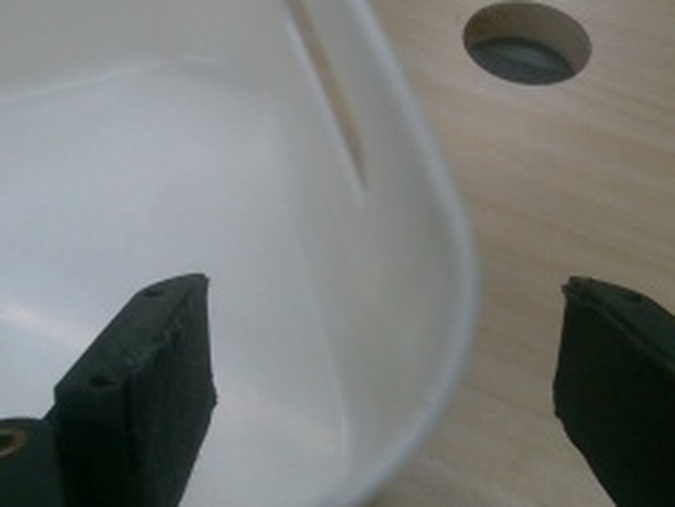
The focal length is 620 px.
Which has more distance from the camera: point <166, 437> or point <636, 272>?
point <636, 272>
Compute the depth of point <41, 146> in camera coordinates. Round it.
22 centimeters
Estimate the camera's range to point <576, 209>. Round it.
21 centimeters
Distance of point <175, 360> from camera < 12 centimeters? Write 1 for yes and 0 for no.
1
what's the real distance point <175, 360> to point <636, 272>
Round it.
16 centimeters
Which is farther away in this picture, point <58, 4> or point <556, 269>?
point <58, 4>
